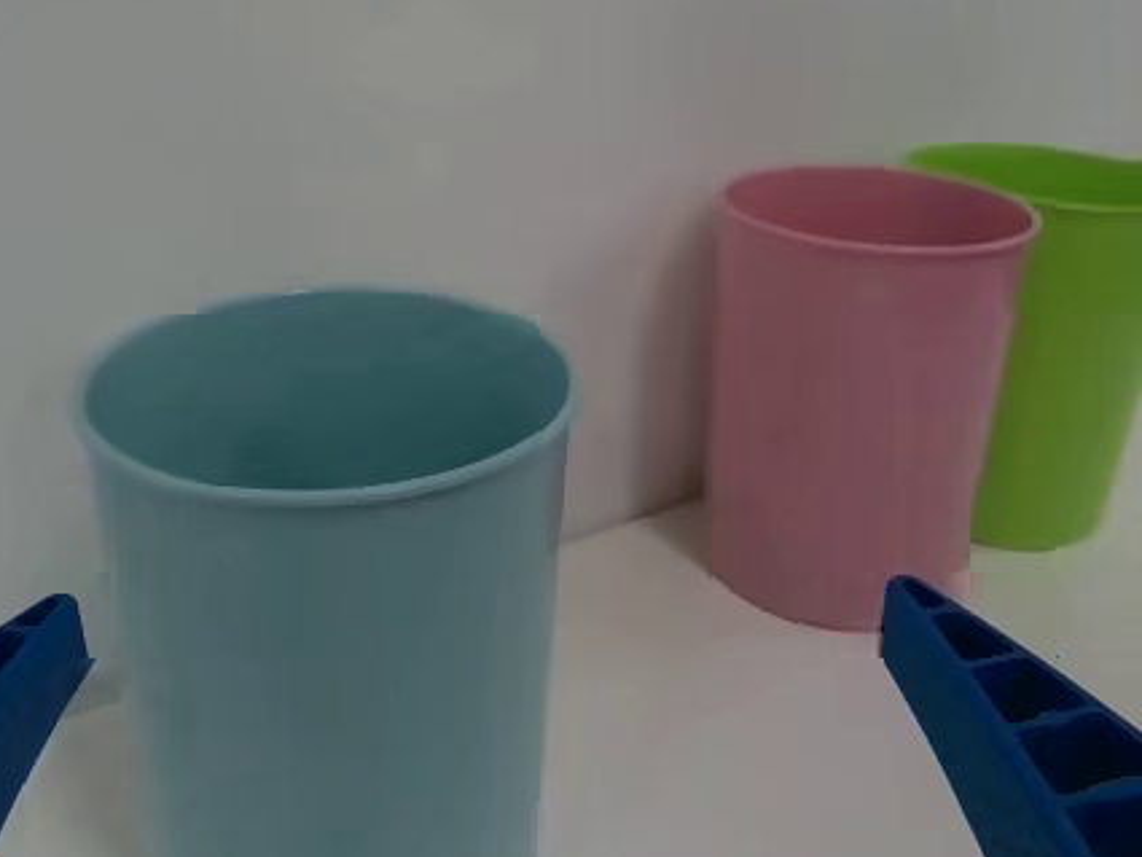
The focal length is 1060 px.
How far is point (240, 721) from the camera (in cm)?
31.3
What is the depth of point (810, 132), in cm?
64.7
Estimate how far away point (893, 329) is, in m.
0.51
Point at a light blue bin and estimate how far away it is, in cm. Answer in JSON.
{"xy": [337, 718], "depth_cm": 31.1}
